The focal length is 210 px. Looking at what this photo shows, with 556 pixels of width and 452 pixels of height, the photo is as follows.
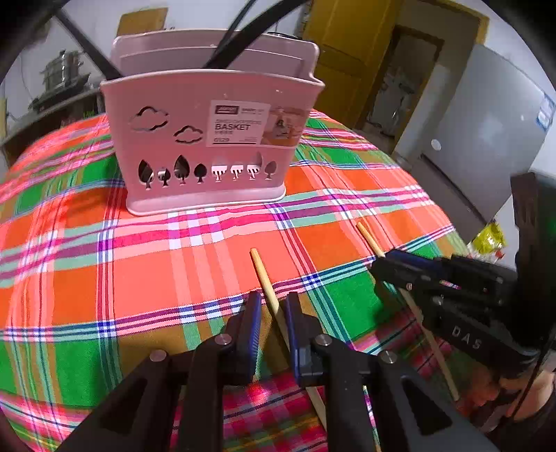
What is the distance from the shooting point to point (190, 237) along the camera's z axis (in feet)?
0.47

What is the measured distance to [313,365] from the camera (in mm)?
68

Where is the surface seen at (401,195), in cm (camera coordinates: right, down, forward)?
(17.0, -6.4, 24.9)

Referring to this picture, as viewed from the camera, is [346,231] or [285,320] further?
[346,231]

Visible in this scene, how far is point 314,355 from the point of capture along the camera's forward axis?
7.2 cm

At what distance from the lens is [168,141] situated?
115 mm

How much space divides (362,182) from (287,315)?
213mm

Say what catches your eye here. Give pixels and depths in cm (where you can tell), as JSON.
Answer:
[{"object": "wooden chopstick", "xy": [264, 274], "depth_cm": 13.7}, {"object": "worktop", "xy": [69, 271]}]

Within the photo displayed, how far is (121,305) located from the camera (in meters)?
0.10

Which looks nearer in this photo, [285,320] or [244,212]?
[285,320]

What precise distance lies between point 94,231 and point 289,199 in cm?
17.2

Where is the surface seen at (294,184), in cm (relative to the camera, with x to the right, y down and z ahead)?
(1.9, -5.9, 20.8)

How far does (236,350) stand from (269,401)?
0.160ft

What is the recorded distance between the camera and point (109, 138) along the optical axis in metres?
0.20

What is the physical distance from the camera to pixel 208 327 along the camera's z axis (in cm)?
11.1

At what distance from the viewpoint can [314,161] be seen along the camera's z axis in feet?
0.81

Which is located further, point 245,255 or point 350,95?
point 350,95

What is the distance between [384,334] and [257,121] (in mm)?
171
